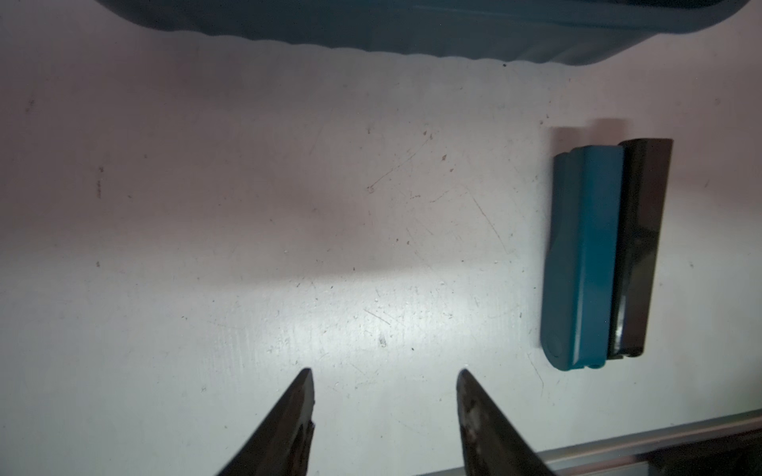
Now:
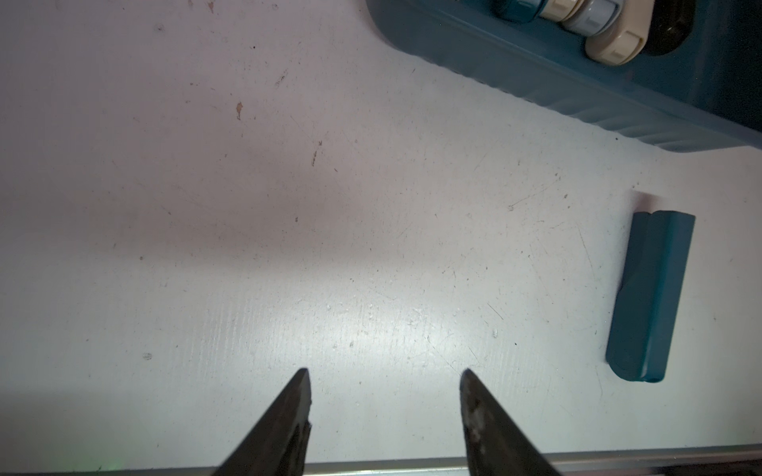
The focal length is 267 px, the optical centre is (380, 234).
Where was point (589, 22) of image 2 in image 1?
out of view
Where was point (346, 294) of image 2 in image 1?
[182, 335]
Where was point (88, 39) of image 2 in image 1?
out of view
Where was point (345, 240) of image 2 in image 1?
[164, 275]
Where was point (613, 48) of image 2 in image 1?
out of view
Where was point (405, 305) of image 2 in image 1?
[258, 332]
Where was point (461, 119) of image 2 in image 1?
[277, 95]
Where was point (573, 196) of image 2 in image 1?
[455, 155]
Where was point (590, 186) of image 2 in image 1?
[478, 136]
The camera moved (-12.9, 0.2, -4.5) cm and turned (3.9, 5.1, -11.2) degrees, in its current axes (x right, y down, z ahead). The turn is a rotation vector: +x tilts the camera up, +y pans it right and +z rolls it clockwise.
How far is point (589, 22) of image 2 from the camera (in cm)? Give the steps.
In image 1: out of view, so can't triangulate
Depth by eye: about 20.3 cm
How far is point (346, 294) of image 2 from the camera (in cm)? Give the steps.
In image 1: (182, 335)
Lens distortion: small
Without the rotation = (182, 335) rotated by (-3.9, -5.1, 11.2) degrees = (117, 318)
Disparity in x = 117 - 346 = -229 px
Pixels from centre = 117 - 380 = -263 px
Depth = (focal length * move right - pixels from centre * move ahead) / disparity = (267 * (-12.9) - (-263) * (-4.5)) / (-229) = (-3444.3 - 1183.5) / (-229) = -4627.8 / (-229) = 20.2 cm
